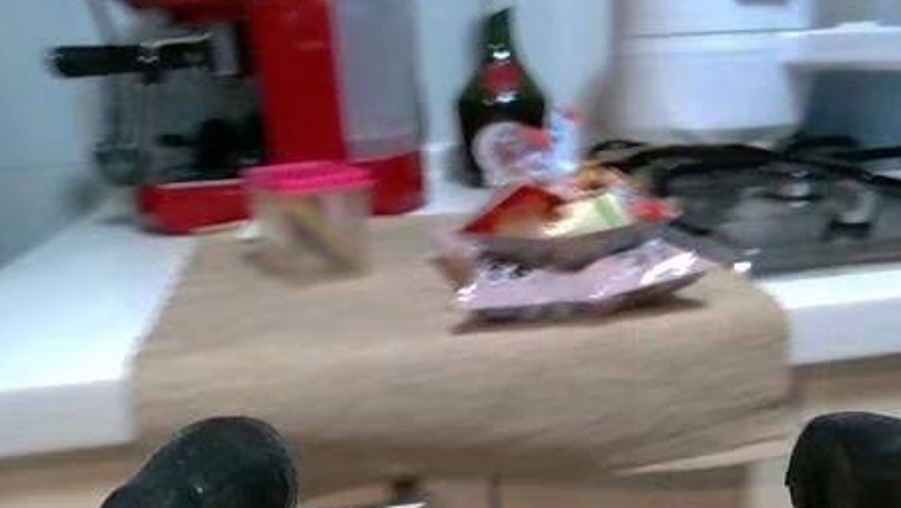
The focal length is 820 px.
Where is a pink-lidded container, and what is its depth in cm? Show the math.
Position in the image: (310, 207)
Edges: (255, 217), (368, 217)
Size in pixels = 368 − 255 = 113 px
Actual size ≈ 7.7 cm
Distance = focal length × actual size ÷ size in pixels = 820 × 7.7 ÷ 113 = 55.9 cm
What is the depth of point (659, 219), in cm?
44.5
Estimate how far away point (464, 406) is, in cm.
42.0
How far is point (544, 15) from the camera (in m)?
0.921
